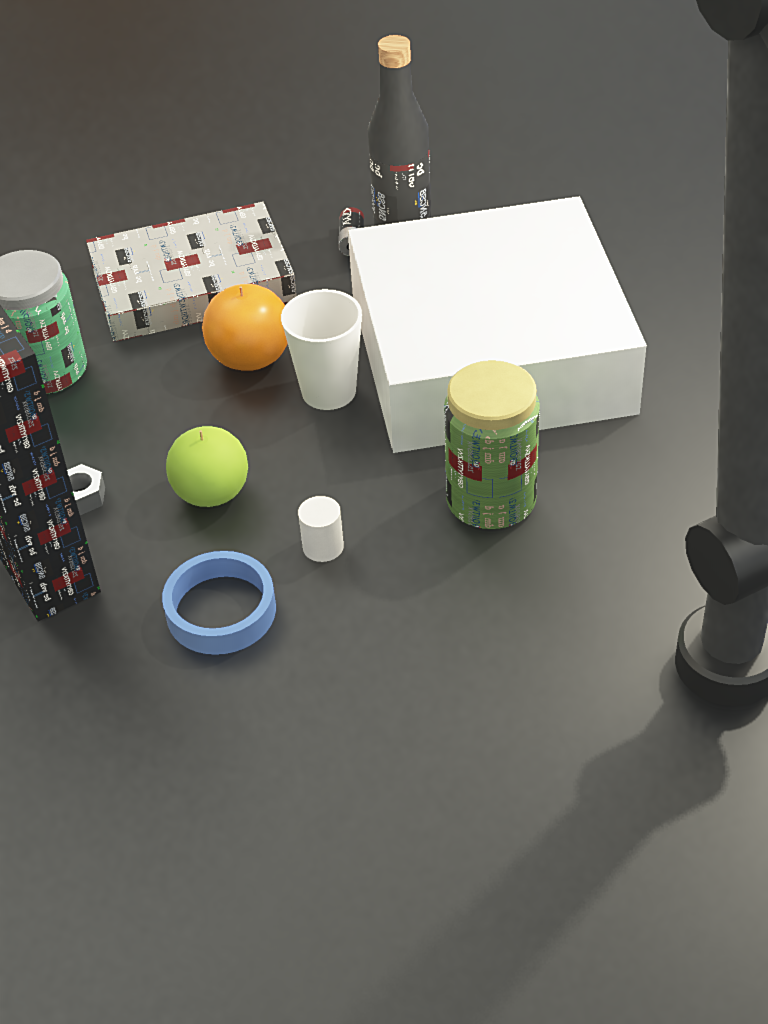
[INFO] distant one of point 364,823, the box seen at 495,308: The box seen at 495,308
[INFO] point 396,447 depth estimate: 1.42 metres
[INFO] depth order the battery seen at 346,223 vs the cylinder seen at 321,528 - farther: The battery
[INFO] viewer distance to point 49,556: 1.27 metres
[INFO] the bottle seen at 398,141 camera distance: 1.52 metres
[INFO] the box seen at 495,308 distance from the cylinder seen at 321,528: 0.28 metres
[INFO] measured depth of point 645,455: 1.41 metres
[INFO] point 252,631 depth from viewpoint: 1.27 metres
